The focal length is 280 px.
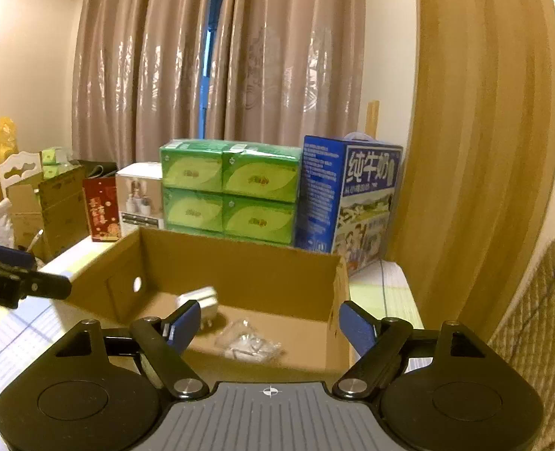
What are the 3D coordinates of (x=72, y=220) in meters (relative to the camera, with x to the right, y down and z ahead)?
(-1.024, -0.036, 1.116)

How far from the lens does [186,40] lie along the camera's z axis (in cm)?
123.8

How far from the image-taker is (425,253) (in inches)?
25.42

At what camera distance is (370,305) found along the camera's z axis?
501 millimetres

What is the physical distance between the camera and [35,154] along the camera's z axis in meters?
1.097

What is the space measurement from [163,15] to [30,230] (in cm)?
135.5

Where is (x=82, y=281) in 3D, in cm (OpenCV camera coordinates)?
(-25.7, 7.2, 29.7)

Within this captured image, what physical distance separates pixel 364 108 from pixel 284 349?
3.765ft

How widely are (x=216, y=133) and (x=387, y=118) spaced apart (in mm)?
930

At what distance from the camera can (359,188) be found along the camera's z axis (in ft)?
1.628

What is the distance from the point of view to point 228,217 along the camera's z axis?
0.531 meters

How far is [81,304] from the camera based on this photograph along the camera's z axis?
29.2 cm

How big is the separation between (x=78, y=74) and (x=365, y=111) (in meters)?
1.856

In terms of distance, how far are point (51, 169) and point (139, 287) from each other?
123.6 centimetres

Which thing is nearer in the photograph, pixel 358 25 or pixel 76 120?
pixel 358 25

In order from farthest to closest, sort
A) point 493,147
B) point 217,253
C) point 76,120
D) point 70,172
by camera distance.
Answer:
point 76,120 > point 70,172 > point 493,147 > point 217,253

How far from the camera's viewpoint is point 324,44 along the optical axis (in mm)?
1176

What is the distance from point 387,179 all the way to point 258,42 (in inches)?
46.43

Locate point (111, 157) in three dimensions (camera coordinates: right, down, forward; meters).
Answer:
(-1.071, -0.454, 1.543)

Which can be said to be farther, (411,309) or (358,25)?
(358,25)

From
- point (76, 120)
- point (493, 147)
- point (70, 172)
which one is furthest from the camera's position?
point (76, 120)

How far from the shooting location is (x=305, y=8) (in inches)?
44.41

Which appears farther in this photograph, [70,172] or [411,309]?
[70,172]
